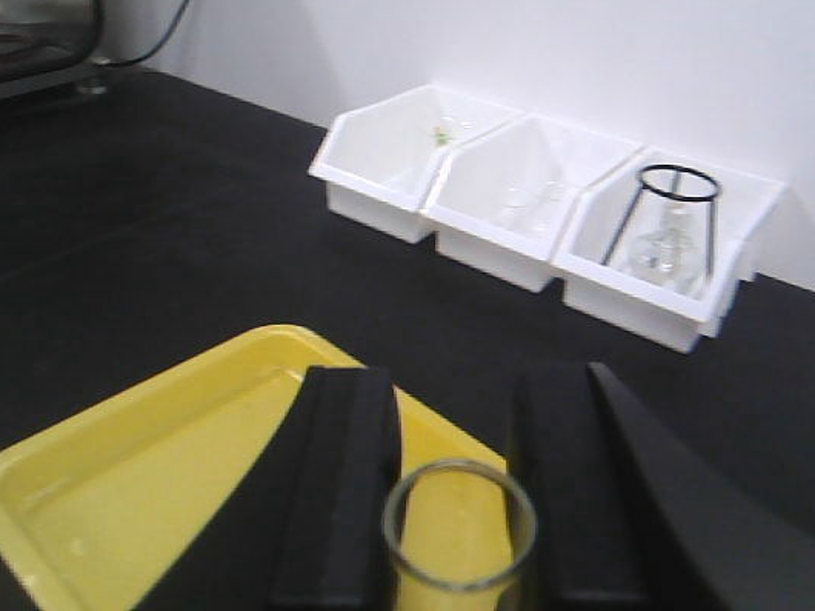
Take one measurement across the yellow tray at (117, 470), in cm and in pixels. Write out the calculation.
True span ~ 24.7 cm
Edges: (18, 578), (248, 331)
Span in the image = sqrt((248 - 18)**2 + (578 - 331)**2) = 338 px
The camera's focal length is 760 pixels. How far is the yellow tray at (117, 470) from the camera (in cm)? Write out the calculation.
Depth = focal length * true span / span in the image = 760 * 24.7 / 338 = 55.5 cm
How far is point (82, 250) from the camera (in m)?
0.799
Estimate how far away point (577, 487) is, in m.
0.094
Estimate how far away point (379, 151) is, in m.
0.958
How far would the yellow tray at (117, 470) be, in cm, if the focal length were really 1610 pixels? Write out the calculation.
Depth = focal length * true span / span in the image = 1610 * 24.7 / 338 = 117.7 cm
